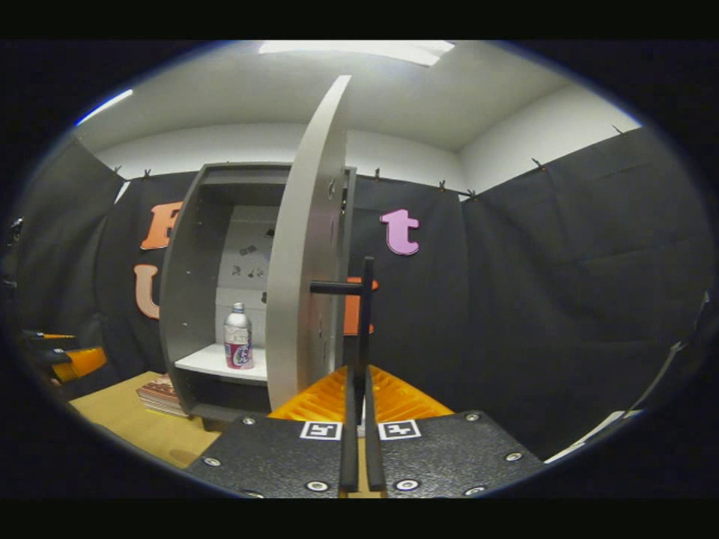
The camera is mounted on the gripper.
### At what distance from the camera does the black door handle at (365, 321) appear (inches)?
4.7 in

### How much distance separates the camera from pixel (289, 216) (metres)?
0.118 m

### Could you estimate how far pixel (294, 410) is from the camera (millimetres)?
80 mm

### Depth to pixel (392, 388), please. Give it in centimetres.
10.2 cm

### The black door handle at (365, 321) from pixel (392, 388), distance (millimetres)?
42 mm

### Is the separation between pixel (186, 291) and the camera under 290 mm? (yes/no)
no

